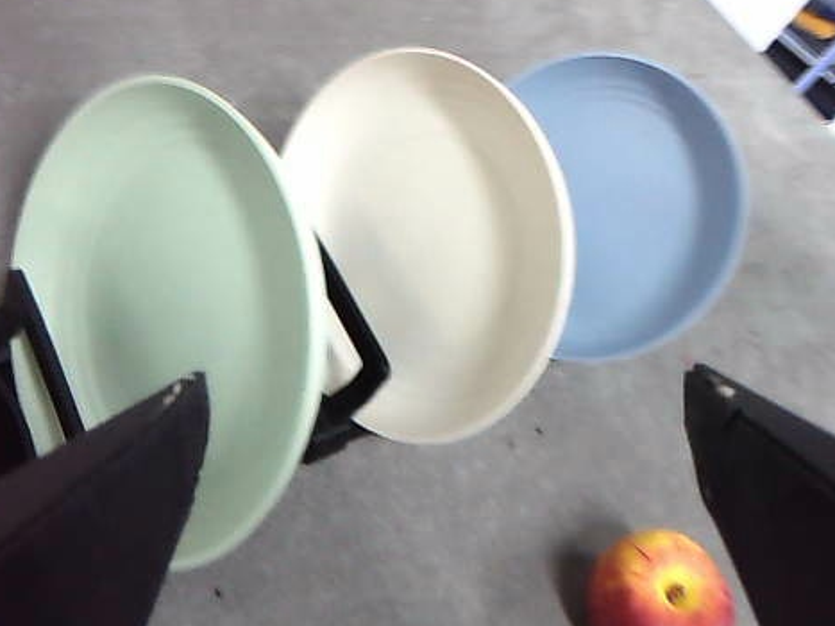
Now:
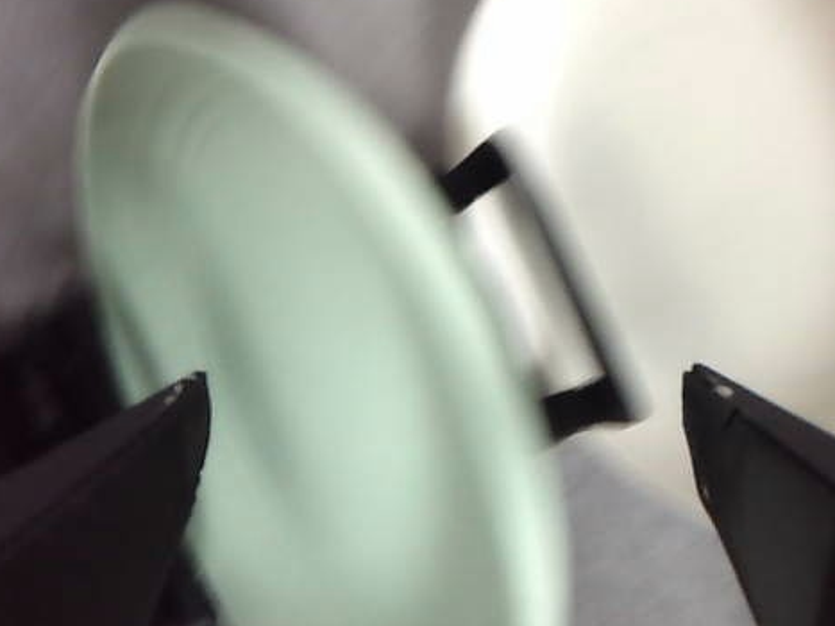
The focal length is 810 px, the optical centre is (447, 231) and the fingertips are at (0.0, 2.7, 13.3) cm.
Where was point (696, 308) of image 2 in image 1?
[412, 315]
